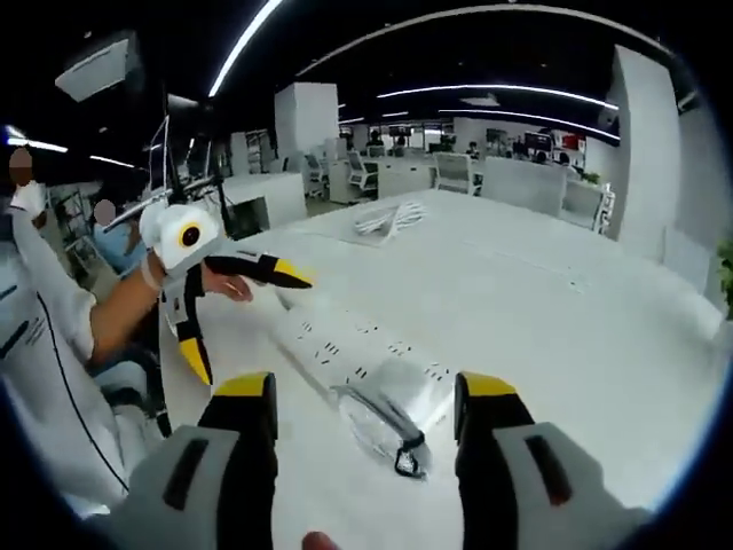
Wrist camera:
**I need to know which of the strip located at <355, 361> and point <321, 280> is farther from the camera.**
It's point <321, 280>.

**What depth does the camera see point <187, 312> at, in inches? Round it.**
Roughly 8 in.

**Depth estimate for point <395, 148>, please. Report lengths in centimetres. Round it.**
Close to 423 cm.

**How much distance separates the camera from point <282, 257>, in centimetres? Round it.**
It's roughly 48 cm from the lens.

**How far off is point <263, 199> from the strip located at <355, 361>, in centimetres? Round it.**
Estimated: 203 cm.

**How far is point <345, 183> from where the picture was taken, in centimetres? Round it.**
Close to 366 cm.

